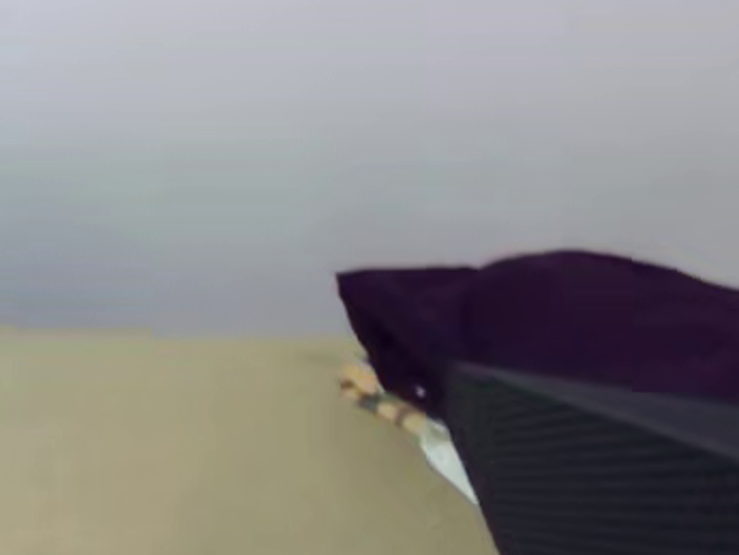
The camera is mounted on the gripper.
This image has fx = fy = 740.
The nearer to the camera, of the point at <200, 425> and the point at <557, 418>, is the point at <557, 418>.
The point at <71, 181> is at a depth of 24.9 inches.
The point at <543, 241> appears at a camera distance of 26.5 inches.
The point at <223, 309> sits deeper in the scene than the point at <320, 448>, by 9.9 inches.
